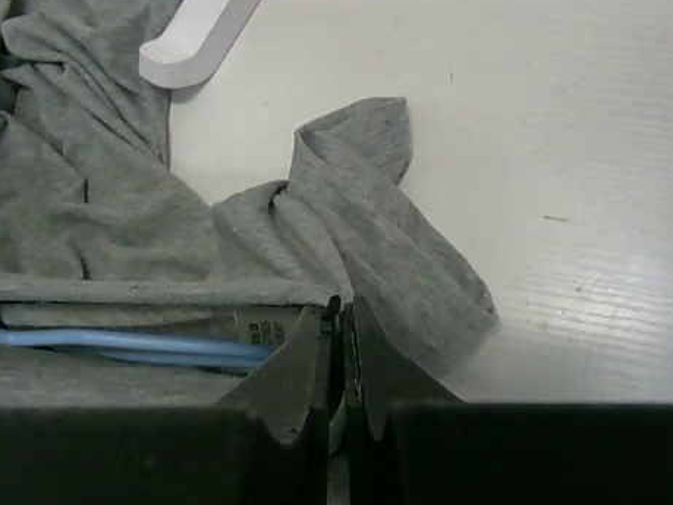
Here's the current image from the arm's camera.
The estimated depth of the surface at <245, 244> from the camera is 217mm.
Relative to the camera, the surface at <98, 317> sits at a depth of 216mm.
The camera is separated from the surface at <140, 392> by 226mm.
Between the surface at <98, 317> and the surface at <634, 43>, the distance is 241mm.
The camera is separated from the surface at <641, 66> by 230mm.
